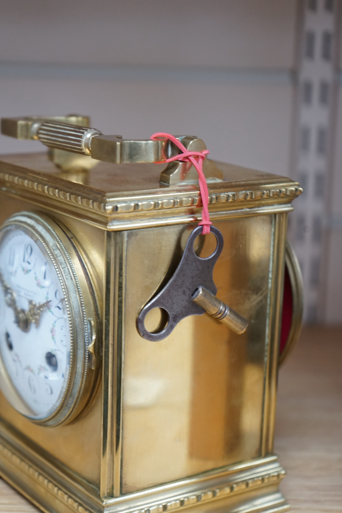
the knotted rubber band seen at (x=198, y=166) distance to camera: 41 cm
camera depth of the key loop handle seen at (x=183, y=287): 41 cm
greater camera distance (pixel (x=24, y=393), pixel (x=52, y=55)): pixel (x=52, y=55)
the steel key shaft seen at (x=219, y=310) distance from viewpoint: 42 cm
lens-to-reeded handle grip seen at (x=65, y=136) distance: 44 cm
